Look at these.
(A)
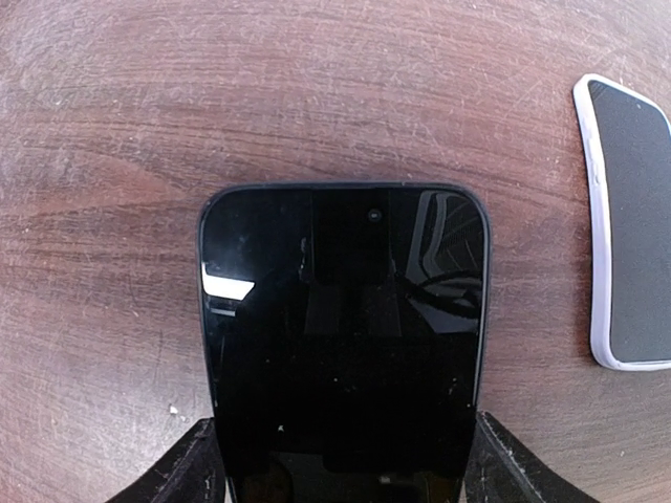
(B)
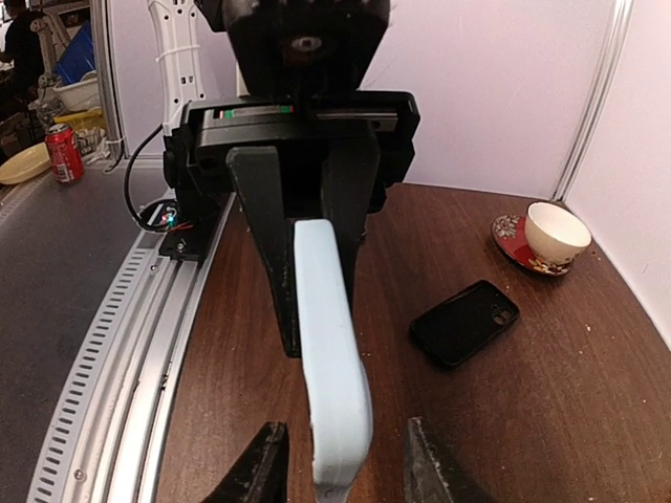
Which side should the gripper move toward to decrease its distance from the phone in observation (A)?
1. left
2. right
2.
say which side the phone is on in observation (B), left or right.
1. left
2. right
2.
